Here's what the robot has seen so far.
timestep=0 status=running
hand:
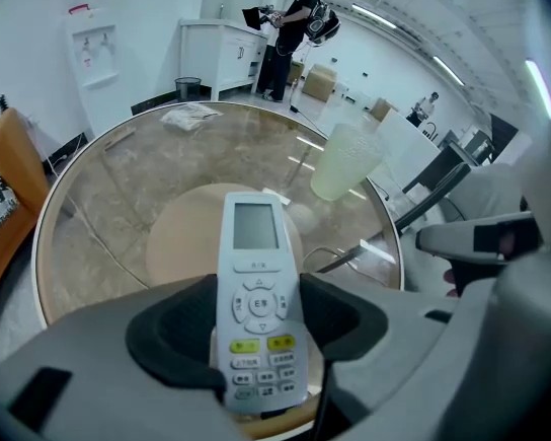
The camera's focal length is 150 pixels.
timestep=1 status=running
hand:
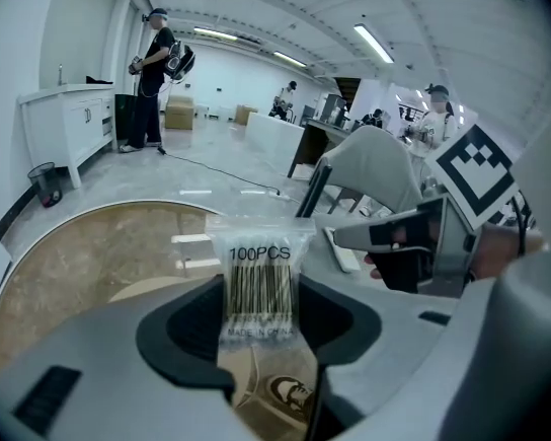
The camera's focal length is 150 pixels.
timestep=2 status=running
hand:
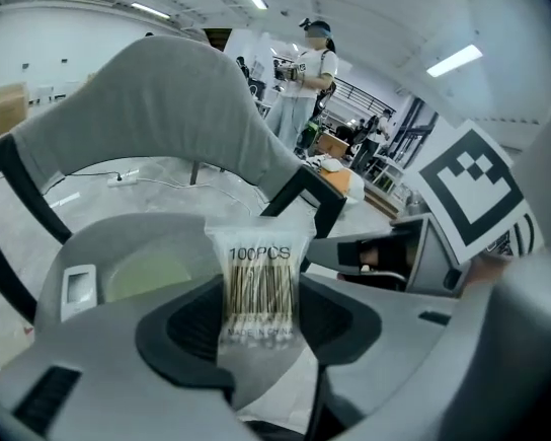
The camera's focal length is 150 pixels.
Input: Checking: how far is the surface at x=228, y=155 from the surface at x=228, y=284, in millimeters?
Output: about 330 mm
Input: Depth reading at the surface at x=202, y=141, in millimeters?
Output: about 305 mm
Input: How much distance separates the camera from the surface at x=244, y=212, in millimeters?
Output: about 1148 mm
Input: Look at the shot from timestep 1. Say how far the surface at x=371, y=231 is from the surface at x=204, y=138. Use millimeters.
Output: about 2965 mm
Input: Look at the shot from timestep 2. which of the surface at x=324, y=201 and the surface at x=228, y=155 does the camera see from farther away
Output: the surface at x=228, y=155
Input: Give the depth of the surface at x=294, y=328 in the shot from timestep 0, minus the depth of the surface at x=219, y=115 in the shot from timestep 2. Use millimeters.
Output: -202 mm
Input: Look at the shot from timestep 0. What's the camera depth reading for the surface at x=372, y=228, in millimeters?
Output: about 291 mm
